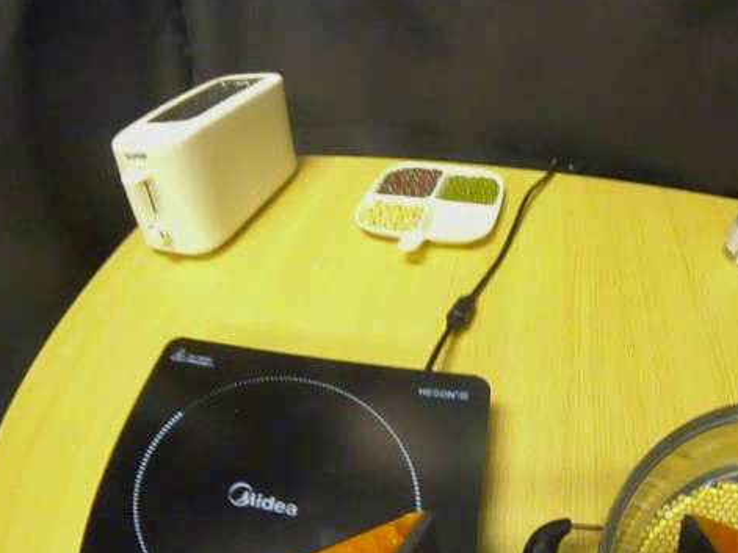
Q1. Relative to the camera, is pixel (x=168, y=378) nearer than pixel (x=271, y=159)? Return a boolean.
A1. True

Q2. Give the range difference of pixel (x=494, y=442) relative to pixel (x=416, y=539). Use a full sentence.
A2. The range offset of pixel (x=494, y=442) beyond pixel (x=416, y=539) is 20.1 cm.

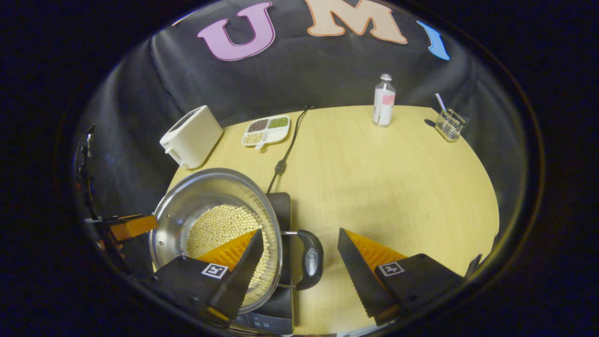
Q3. Relative to the camera, is pixel (x=216, y=251) nearer than pixel (x=368, y=164)? Return a boolean.
A3. True

Q4. Give the range difference of pixel (x=244, y=85) relative to pixel (x=191, y=242). Use a full sentence.
A4. The range offset of pixel (x=244, y=85) beyond pixel (x=191, y=242) is 24.7 cm.

